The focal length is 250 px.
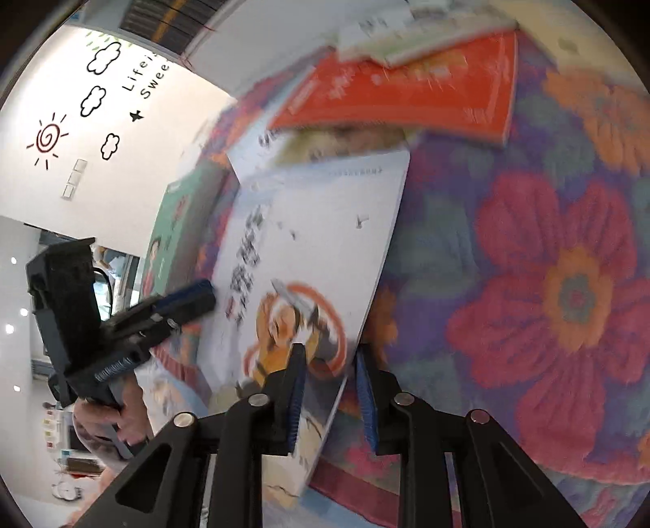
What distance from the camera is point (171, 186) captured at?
325 mm

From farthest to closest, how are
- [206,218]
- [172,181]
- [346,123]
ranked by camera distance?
[172,181] > [206,218] > [346,123]

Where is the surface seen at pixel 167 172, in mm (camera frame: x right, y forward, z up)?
(-1014, 1223, 725)

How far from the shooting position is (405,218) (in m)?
0.118

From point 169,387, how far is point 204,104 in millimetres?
1852

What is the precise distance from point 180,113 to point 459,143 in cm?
184.0

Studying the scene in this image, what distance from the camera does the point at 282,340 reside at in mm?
148

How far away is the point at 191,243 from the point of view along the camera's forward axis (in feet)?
0.857

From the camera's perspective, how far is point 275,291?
160 mm

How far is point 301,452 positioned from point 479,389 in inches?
4.15

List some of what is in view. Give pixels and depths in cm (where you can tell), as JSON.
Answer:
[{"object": "white book", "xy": [317, 228], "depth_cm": 14.9}, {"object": "red book", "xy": [406, 94], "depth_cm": 12.5}, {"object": "green book", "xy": [178, 228], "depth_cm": 25.3}, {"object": "cloth", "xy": [548, 284]}]

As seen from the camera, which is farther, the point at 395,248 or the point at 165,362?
the point at 165,362

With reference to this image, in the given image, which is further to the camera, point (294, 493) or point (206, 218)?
point (206, 218)

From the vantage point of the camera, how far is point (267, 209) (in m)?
0.186

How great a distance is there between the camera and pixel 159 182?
3.949ft

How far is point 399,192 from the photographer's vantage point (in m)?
0.122

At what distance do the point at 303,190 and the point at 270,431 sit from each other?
0.149 metres

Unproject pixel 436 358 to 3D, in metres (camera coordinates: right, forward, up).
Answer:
(0.046, 0.097, -0.030)
